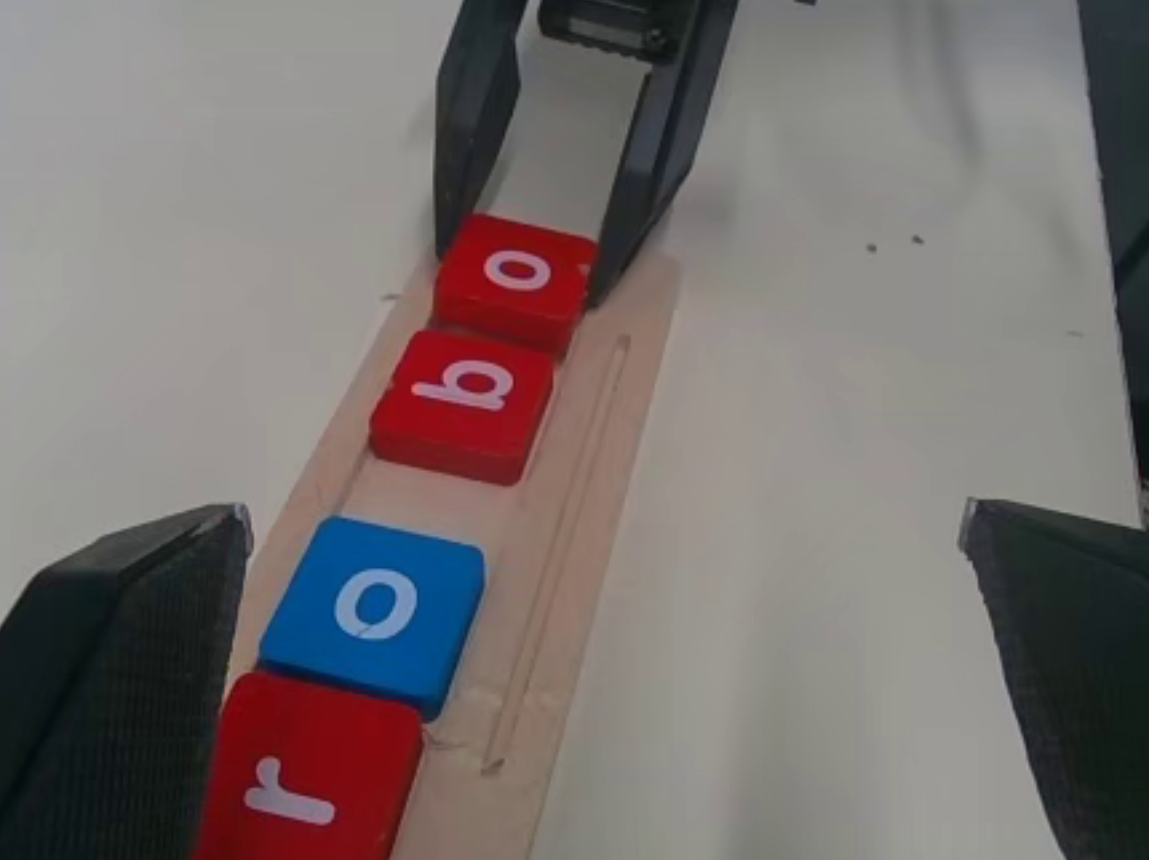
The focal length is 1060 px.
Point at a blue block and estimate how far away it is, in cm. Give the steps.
Position in the image: (378, 610)
Endpoints: (290, 583), (466, 637)
Span in pixels = √((466 − 290)² + (637 − 583)²) = 184 px
Actual span ≈ 3.2 cm
Distance = focal length × actual span / span in pixels = 1060 × 3.2 / 184 = 18.4 cm
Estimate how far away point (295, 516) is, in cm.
20.1
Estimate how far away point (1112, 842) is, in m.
0.079
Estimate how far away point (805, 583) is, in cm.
19.5
